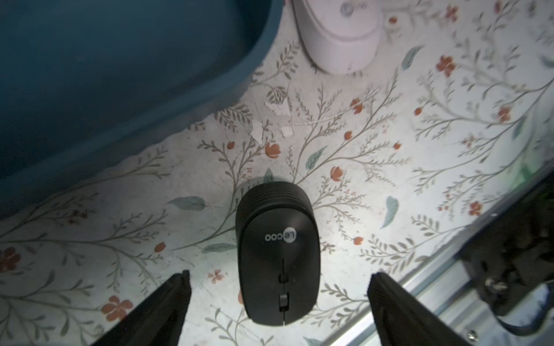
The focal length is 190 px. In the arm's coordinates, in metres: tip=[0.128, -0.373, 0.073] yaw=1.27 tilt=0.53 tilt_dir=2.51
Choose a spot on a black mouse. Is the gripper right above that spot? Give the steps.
Black mouse: at (278, 254)
Spot straight below the gripper: (268, 258)
Gap right in the image ≈ 0.007 m
Gap up in the image ≈ 0.002 m
Image right, in the arm's axes = (cos(yaw), sin(yaw)) = (cos(1.27), sin(1.27)) = (0.296, 0.955)
Image up, in the arm's axes = (-sin(yaw), cos(yaw)) = (-0.955, 0.296)
Move = gap right × image right + gap up × image up = 0.007 × (0.296, 0.955) + 0.002 × (-0.955, 0.296) = (0.000, 0.007) m
Target = tip + move = (0.128, -0.373) + (0.000, 0.007) = (0.128, -0.366) m
Length of the move = √(0.000² + 0.007²) = 0.007 m
Lined up (within 0.02 m)? 0.007 < 0.02, so yes
